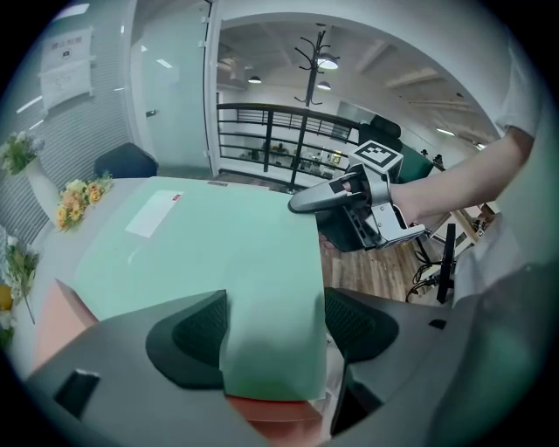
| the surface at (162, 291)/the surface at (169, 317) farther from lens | The surface at (162, 291) |
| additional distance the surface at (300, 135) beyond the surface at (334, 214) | 95 centimeters |
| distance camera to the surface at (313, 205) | 17 centimeters |
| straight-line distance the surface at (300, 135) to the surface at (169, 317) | 150 centimeters |
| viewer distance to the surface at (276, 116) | 134 centimeters |
